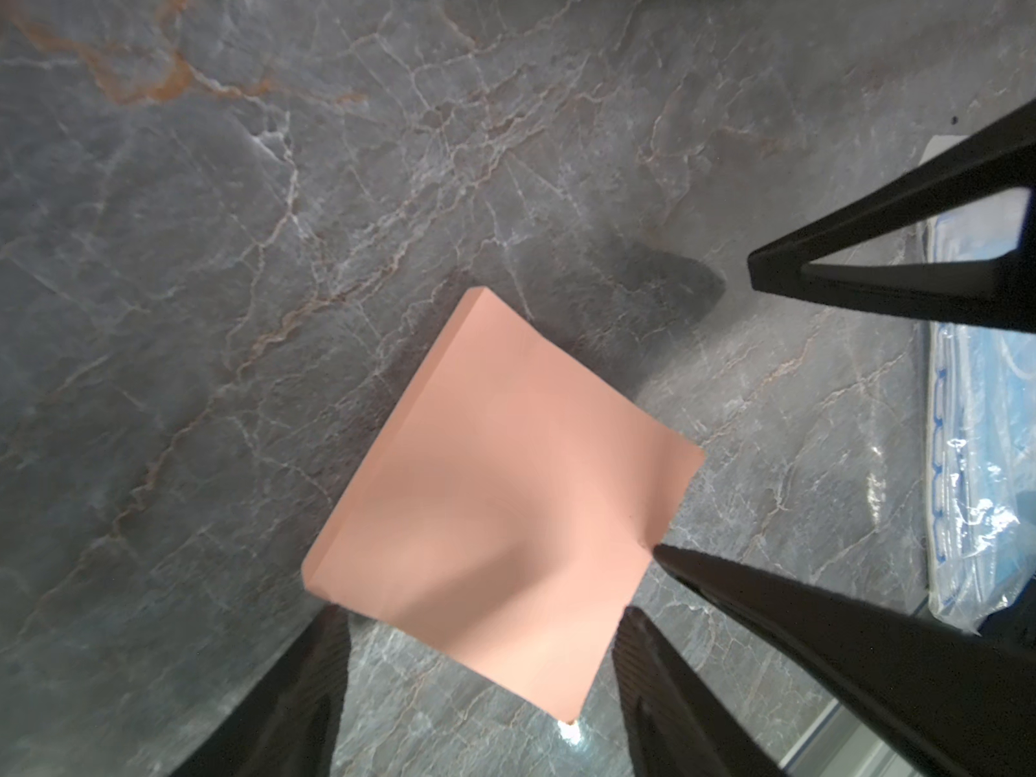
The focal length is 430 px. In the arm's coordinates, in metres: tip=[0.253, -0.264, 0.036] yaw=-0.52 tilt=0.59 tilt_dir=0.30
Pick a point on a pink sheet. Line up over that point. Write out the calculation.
Pink sheet: pixel (497, 524)
Spot straight below the gripper: (456, 604)
Offset right in the image ≈ 0.010 m
Offset up in the image ≈ 0.017 m
Image right, in the arm's axes = (cos(yaw), sin(yaw)) = (cos(-0.52), sin(-0.52)) = (0.868, -0.497)
Image up, in the arm's axes = (-sin(yaw), cos(yaw)) = (0.497, 0.868)
Move = offset right × image right + offset up × image up = 0.010 × (0.868, -0.497) + 0.017 × (0.497, 0.868) = (0.017, 0.010) m
New position = tip + move = (0.253, -0.264) + (0.017, 0.010) = (0.270, -0.254) m
Distance to move = √(0.017² + 0.010²) = 0.01972 m
Lined up before the move (within 0.02 m)? 0.01972 < 0.02, so yes
